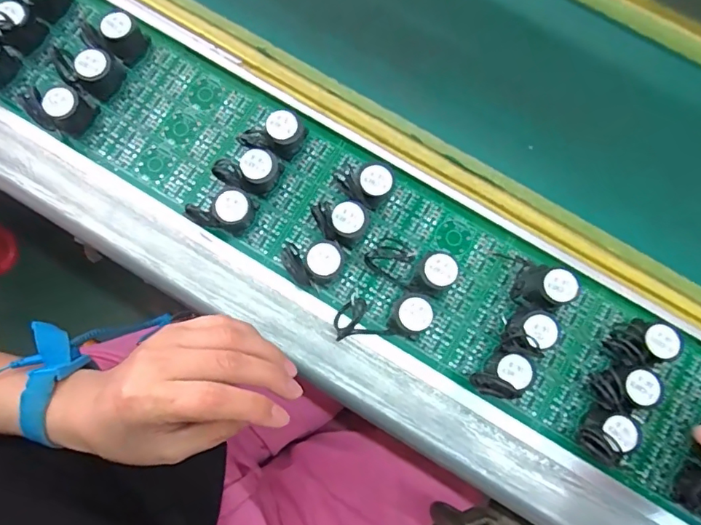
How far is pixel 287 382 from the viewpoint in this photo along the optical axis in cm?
28.9

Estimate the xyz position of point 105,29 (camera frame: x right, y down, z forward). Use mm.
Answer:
(-170, -161, 341)

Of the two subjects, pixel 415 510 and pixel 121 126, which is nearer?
pixel 121 126

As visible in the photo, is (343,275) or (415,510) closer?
(343,275)

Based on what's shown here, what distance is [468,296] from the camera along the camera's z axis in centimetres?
35.1

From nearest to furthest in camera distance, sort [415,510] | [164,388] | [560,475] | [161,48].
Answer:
[164,388] → [560,475] → [161,48] → [415,510]

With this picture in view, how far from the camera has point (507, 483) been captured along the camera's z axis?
32.2 centimetres

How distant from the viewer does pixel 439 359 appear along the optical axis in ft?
1.120

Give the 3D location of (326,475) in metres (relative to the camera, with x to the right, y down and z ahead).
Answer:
(-0.023, 0.195, 0.467)

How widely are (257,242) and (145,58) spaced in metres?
0.160

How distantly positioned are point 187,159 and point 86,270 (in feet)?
2.436

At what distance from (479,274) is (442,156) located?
0.084 m

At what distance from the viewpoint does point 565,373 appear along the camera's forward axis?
347mm

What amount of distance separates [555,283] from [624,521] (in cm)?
14.9

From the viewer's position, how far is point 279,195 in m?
0.352

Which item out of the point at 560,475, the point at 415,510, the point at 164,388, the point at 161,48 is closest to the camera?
the point at 164,388

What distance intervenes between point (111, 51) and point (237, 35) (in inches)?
3.44

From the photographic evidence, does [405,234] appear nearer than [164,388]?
No

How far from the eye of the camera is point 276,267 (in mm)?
345

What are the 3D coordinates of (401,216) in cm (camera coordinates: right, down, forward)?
(3.5, -3.2, 35.8)

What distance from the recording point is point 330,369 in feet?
1.061

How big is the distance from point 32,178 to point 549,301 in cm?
34.8

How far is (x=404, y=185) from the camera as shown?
36.0cm
